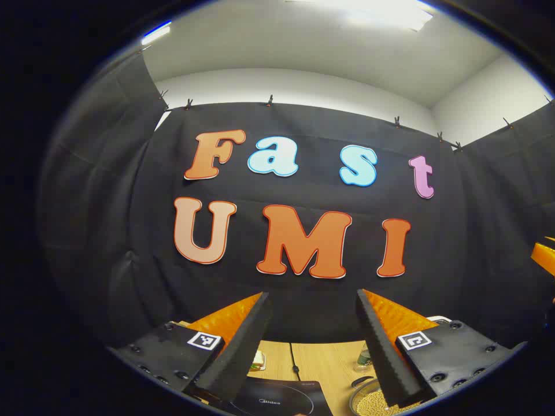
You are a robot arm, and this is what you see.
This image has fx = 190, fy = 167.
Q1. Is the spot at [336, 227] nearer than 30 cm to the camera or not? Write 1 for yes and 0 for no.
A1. 0

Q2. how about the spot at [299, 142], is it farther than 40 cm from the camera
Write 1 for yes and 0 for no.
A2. 1

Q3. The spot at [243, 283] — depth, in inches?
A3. about 24.4 in

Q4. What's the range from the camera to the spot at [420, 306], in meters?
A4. about 0.524 m

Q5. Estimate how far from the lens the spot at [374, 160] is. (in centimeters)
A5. about 71.9 cm

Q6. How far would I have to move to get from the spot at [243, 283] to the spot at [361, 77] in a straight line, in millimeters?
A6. about 2999 mm

